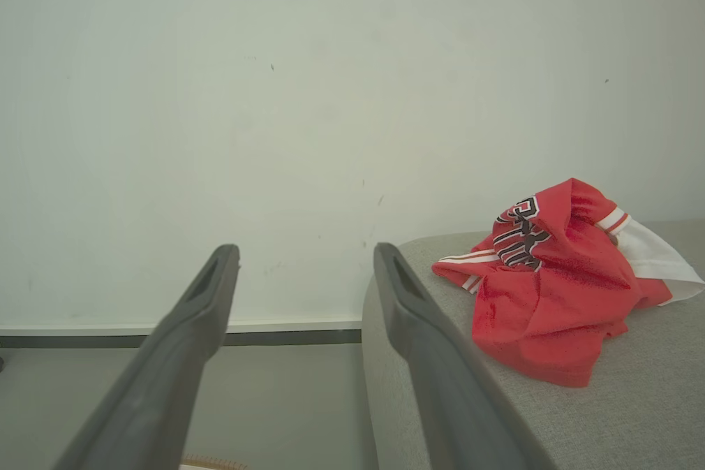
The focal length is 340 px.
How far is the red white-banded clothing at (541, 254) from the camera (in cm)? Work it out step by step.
Real size ≈ 14.1 cm
Edge pixels: (505, 210), (609, 336)
Apparent size = √((609 - 505)² + (336 - 210)²) = 163 px
Depth = focal length · real size / apparent size = 340 · 14.1 / 163 = 29.4 cm
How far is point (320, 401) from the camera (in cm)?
63.9
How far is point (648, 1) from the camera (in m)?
0.471
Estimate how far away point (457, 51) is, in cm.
51.8
